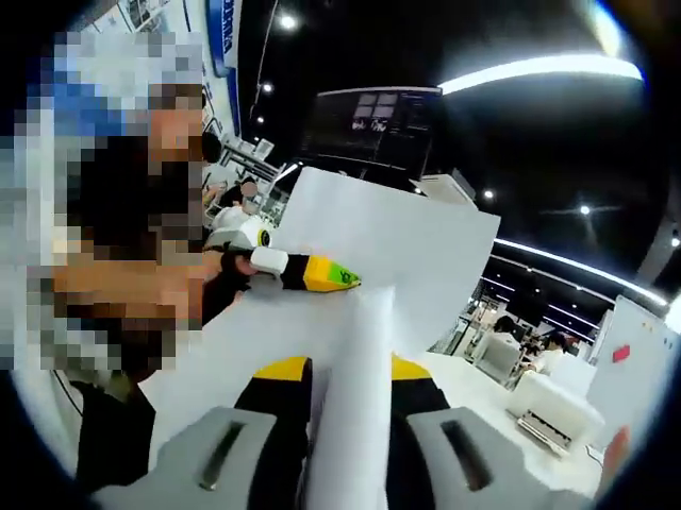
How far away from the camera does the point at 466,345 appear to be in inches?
145.77

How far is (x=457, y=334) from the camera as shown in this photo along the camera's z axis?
3.249m

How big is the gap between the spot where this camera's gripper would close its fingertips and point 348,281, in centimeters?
7.2

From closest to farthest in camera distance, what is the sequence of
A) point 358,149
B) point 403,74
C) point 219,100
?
point 358,149 → point 403,74 → point 219,100

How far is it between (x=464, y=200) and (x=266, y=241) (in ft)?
11.558

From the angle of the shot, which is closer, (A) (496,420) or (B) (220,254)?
(B) (220,254)

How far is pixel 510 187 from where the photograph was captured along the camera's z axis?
7.943 ft

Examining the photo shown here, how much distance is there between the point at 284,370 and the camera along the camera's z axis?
0.089 metres

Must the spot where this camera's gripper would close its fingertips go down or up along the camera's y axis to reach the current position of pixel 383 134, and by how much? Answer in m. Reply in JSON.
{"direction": "up", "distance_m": 0.479}

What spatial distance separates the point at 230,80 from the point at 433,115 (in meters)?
3.008

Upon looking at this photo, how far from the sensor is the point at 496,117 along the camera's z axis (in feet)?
5.175

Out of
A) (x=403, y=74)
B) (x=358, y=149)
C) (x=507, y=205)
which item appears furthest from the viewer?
(x=507, y=205)

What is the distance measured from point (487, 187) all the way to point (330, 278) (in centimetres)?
361.1

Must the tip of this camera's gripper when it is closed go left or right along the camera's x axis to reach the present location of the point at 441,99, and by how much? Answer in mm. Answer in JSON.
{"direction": "right", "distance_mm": 316}

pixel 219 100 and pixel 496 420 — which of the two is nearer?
pixel 496 420

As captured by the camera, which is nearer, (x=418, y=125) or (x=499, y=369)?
(x=418, y=125)

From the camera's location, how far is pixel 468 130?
6.667 ft

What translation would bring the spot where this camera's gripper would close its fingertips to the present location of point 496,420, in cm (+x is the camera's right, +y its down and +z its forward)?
(42.3, 40.1, 25.5)

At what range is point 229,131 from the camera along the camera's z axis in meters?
3.498

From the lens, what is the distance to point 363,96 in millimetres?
712

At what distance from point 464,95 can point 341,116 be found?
1.867m

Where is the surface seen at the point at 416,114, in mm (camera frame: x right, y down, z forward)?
(249, -473, 597)

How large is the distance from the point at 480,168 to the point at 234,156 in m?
4.477

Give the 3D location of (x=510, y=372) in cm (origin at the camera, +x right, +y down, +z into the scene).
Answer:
(178.8, 121.6, 162.4)

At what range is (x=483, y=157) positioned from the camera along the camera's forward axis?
90.74 inches

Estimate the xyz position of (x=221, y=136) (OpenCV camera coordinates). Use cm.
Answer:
(-223.6, -227.9, 332.6)

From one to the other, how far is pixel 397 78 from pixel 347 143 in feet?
6.329
